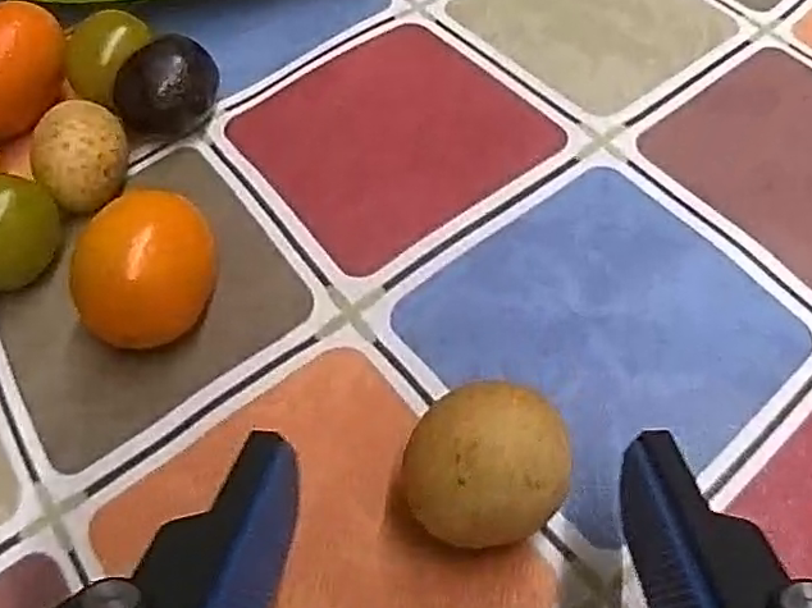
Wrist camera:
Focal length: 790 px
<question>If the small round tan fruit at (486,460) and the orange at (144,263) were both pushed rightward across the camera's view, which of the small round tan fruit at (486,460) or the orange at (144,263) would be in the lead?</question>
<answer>The small round tan fruit.</answer>
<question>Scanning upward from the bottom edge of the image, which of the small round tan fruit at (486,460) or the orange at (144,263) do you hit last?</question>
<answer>The orange.</answer>
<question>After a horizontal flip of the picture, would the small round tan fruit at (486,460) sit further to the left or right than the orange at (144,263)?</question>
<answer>Left.</answer>
